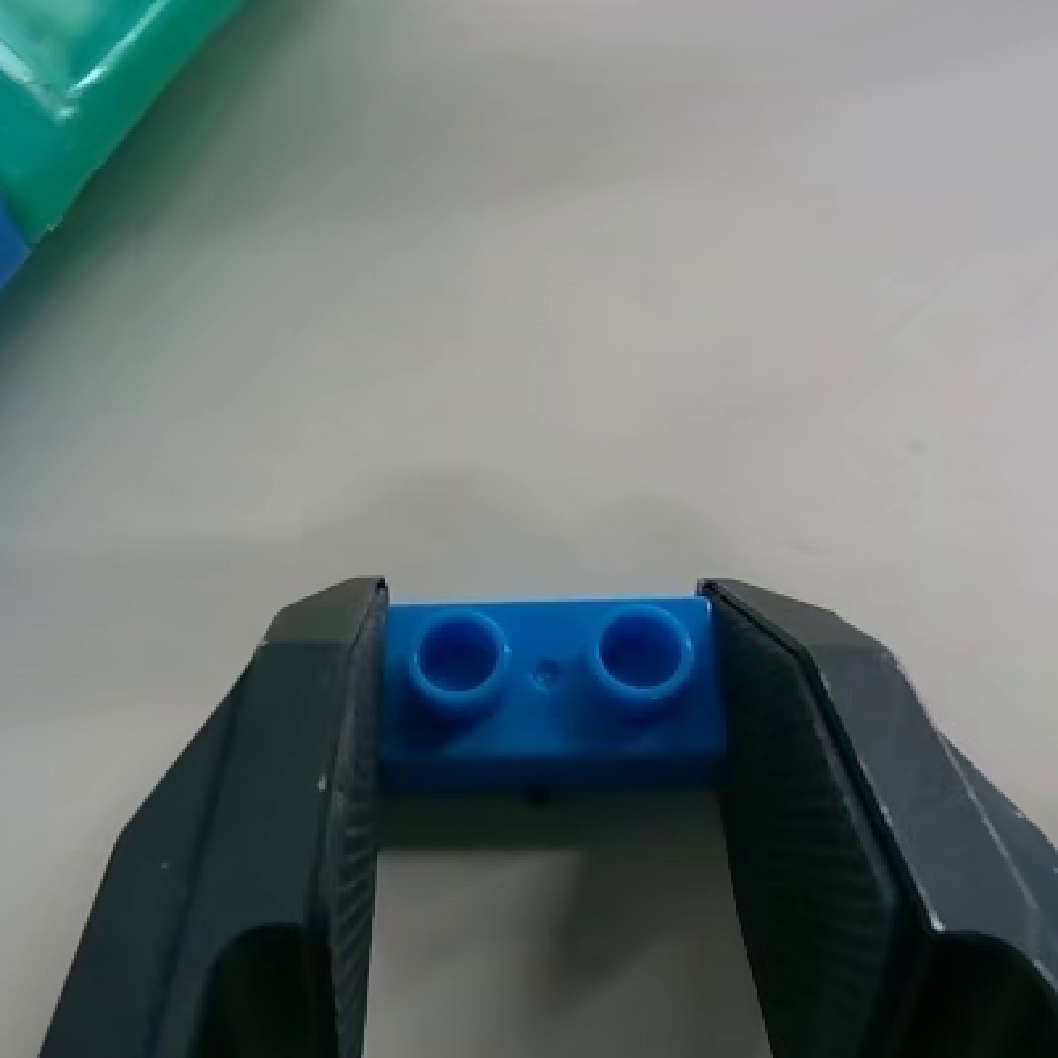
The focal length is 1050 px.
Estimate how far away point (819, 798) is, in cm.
7.3
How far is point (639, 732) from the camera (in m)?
0.096
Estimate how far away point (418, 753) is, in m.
0.094
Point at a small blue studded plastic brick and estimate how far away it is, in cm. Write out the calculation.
Pixel: (550, 689)
Endpoints: (384, 699), (719, 692)
Size in the image = √((719 - 384)² + (699 - 692)²) = 335 px
Physical size ≈ 3.2 cm
Distance from the camera = focal length × physical size / size in the image = 1050 × 3.2 / 335 = 10.0 cm
